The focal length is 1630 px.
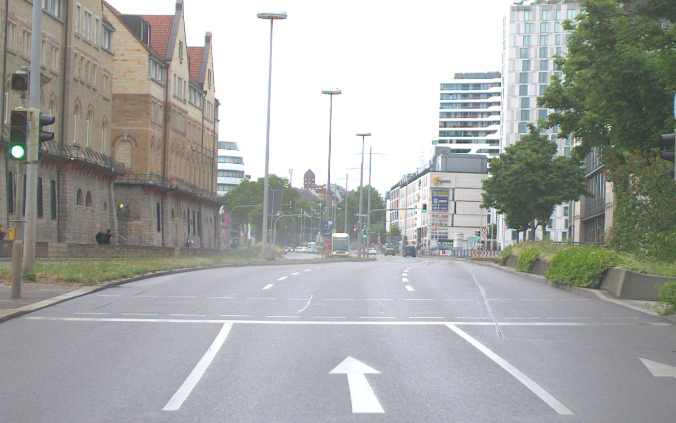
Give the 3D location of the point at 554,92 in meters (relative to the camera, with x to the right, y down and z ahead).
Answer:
(7.75, -4.21, 58.11)

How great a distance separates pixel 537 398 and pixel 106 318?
10.5 metres

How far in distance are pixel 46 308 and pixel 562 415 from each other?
13391 millimetres

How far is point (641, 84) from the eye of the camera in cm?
4510

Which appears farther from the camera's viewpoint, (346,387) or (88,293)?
(88,293)

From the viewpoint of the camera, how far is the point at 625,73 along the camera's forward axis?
4549 cm

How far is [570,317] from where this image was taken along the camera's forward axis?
23.7 meters

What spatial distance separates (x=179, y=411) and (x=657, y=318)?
12510 mm

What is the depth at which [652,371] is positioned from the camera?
1573 cm

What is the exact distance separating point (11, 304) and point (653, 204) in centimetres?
2033

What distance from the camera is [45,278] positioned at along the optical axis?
31.1 meters

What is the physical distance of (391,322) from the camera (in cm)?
2229

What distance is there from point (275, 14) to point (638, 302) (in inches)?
2075

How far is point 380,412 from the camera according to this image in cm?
1253

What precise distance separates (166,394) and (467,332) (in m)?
7.69

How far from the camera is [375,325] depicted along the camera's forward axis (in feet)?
71.9

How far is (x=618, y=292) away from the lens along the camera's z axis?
2957 cm

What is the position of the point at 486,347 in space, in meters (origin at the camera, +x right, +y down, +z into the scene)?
(1.67, 1.51, 18.17)

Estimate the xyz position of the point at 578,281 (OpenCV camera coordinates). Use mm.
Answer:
(5010, 1448, 33836)
